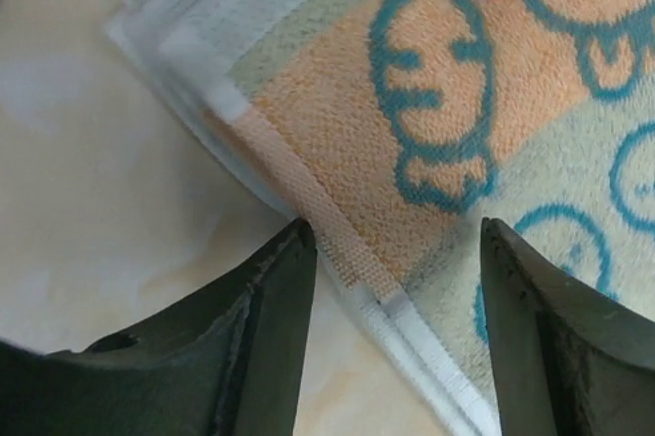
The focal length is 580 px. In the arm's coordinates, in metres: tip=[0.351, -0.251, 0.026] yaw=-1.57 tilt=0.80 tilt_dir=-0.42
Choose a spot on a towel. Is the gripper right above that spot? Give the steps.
Towel: at (412, 109)
Spot straight below the gripper: (392, 231)
Gap right in the picture: about 0.004 m
Gap up in the picture: about 0.032 m
Picture right, in the arm's axes = (cos(yaw), sin(yaw)) = (cos(-1.57), sin(-1.57)) = (0.001, -1.000)
Picture up, in the arm's axes = (-sin(yaw), cos(yaw)) = (1.000, 0.001)
Move = gap right * picture right + gap up * picture up = 0.004 * (0.001, -1.000) + 0.032 * (1.000, 0.001) = (0.032, -0.004) m
New position = tip + move = (0.351, -0.251) + (0.032, -0.004) = (0.383, -0.255) m
Distance to move = sqrt(0.032^2 + (-0.004)^2) = 0.032 m
Lined up (within 0.02 m)? 0.032 >= 0.02, so no
